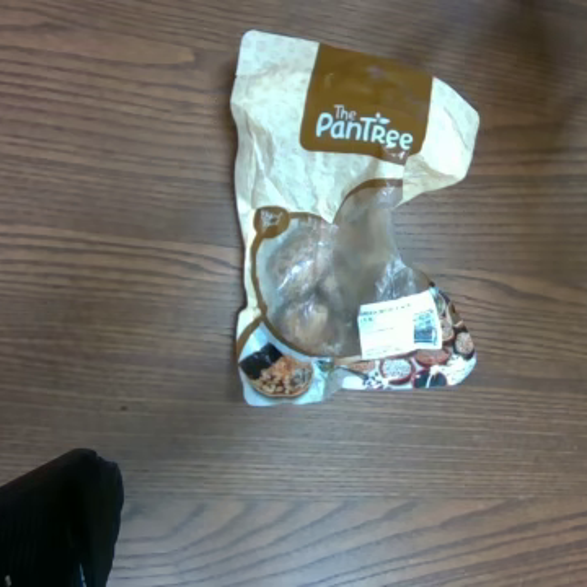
To point the jaws dead-on at the packet at column 354, row 127, how much should they move horizontally and vertically in the end effector's frame?
A) 0.004 m to the left and 0.027 m down B) 0.004 m to the left and 0.027 m up
B)
Estimate the distance from the camera to the packet at column 354, row 127.
A) 0.428 m B) 0.289 m
B)
Left/right offset of the white label at column 398, row 323 with respect to the end effector?
A) 0.021 m to the right B) 0.021 m to the left
A)
